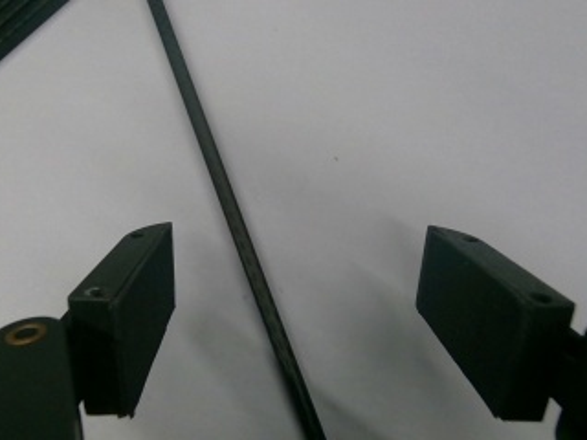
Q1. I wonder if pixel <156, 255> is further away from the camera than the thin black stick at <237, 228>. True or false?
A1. false

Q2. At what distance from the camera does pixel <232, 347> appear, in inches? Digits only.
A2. 4.4

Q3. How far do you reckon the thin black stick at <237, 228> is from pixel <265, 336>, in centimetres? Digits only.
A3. 3.3

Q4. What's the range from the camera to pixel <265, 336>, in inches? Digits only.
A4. 4.5

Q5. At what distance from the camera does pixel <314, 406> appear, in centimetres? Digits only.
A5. 10.9

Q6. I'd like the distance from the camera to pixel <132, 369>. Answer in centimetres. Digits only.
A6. 6.6

